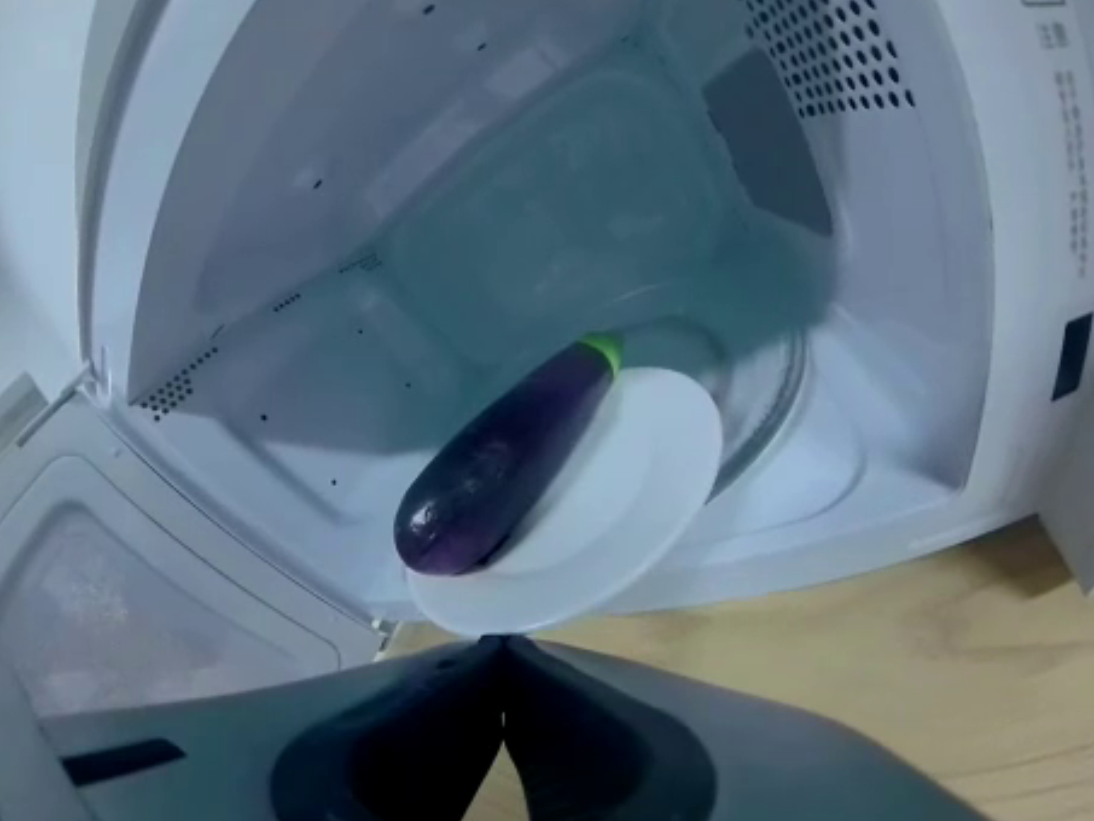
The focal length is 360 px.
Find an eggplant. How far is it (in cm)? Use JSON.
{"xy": [493, 472], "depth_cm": 13.7}
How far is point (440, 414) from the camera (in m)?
0.339
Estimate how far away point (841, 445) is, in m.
0.099
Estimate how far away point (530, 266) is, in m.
0.283
